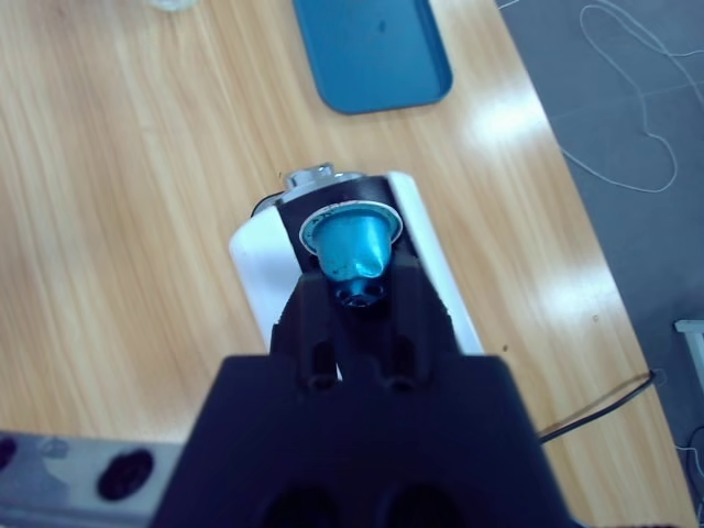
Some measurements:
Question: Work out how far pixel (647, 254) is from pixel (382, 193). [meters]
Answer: 1.793 m

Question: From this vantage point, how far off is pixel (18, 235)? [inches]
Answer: 11.5 in

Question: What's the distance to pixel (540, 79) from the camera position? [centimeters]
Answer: 140.4 cm

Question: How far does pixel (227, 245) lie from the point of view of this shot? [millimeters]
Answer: 332 mm

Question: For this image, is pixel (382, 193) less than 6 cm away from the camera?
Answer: no

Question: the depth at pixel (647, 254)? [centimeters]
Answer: 141.9 cm

